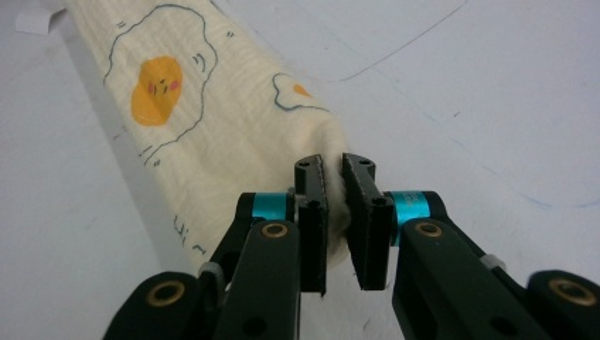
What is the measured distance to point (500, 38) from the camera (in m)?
0.188

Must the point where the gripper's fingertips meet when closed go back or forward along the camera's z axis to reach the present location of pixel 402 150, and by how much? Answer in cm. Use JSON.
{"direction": "forward", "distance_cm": 4.8}

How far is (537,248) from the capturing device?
0.446 feet

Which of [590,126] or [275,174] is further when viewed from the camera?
[590,126]

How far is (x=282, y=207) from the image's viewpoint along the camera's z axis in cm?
8.4

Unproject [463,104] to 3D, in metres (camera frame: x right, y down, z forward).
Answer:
(0.091, -0.036, 0.170)

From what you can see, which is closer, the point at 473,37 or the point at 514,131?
the point at 514,131

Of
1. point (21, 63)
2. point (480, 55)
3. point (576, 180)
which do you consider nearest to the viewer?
point (576, 180)

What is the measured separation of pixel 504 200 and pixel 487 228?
0.018 m

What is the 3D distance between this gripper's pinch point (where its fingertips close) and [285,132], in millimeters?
27

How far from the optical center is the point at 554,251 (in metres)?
0.135

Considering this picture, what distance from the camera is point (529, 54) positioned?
7.14 inches

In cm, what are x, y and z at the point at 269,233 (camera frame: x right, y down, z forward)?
(-0.7, 1.4, 6.9)

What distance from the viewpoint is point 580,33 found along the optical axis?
0.607 ft

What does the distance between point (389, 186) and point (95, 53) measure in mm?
194

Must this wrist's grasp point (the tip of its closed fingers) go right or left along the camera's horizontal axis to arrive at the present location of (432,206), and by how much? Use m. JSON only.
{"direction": "right", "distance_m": 0.026}

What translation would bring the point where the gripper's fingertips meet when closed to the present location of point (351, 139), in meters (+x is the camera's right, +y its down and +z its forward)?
(0.019, -0.023, 0.053)

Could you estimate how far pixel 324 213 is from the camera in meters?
0.076

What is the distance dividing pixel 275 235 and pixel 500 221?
0.124 metres

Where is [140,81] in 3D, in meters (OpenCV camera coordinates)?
(-0.090, -0.050, 0.174)

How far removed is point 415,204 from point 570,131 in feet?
0.455

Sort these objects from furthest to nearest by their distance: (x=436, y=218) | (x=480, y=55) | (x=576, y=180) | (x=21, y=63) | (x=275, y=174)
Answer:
(x=21, y=63) > (x=480, y=55) > (x=576, y=180) > (x=275, y=174) > (x=436, y=218)

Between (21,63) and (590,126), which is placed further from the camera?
(21,63)

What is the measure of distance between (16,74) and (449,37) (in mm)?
282

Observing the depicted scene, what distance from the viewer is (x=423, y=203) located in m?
0.081

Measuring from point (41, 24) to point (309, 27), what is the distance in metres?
0.195

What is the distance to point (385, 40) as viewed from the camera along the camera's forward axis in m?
0.193
